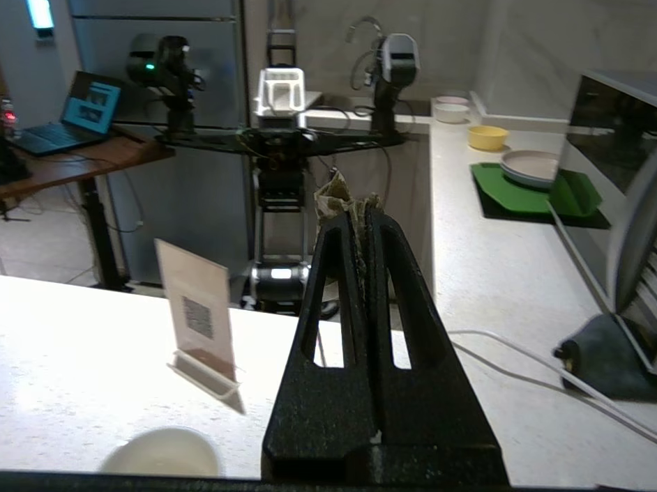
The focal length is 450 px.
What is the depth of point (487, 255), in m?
0.753
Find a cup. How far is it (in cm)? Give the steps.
Pixel: (161, 454)
Opposite edges: (115, 449), (218, 452)
Size in the image = sqrt((218 - 115)^2 + (452 - 449)^2) = 103 px
Actual size: about 7.7 cm
Depth = focal length * actual size / size in the image = 450 * 7.7 / 103 = 33.6 cm
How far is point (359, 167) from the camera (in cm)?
154.0
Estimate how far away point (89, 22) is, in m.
1.596
